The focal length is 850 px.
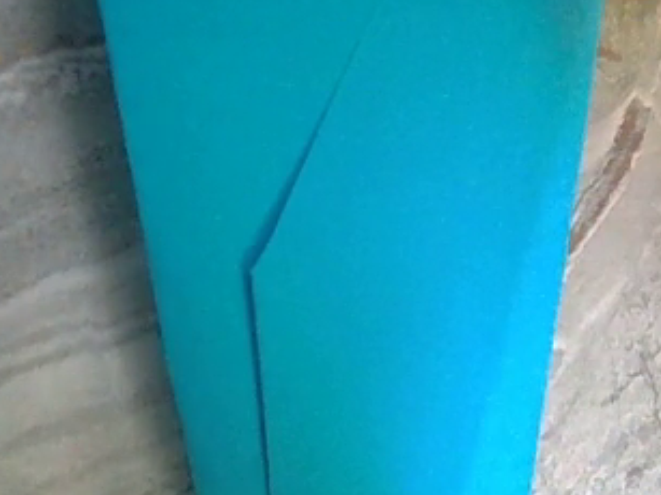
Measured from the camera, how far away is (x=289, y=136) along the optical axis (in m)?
0.07

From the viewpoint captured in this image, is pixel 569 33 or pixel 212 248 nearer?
pixel 212 248

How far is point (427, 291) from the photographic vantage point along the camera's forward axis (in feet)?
0.28

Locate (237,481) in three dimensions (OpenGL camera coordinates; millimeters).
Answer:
(-8, -21, -75)

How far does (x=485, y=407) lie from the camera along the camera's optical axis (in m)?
0.09

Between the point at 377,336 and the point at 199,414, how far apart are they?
1.9 cm

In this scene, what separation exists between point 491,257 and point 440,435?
0.02 m

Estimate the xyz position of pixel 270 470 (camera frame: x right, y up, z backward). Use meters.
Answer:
(-0.005, -0.020, -0.076)

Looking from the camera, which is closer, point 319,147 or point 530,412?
point 319,147

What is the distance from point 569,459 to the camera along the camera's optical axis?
111mm

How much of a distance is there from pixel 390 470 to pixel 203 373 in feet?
0.08

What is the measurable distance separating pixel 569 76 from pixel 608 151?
1.5 centimetres

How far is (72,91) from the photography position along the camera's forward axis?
6.5 cm

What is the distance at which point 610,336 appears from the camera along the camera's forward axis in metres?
0.11

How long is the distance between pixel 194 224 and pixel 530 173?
42mm

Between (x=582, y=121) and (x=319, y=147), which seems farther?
(x=582, y=121)

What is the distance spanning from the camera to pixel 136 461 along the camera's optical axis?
7.2cm

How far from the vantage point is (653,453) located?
4.88 inches

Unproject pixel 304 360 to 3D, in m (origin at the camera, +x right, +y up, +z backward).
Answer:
(-0.002, -0.010, -0.076)

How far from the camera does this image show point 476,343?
0.09 meters
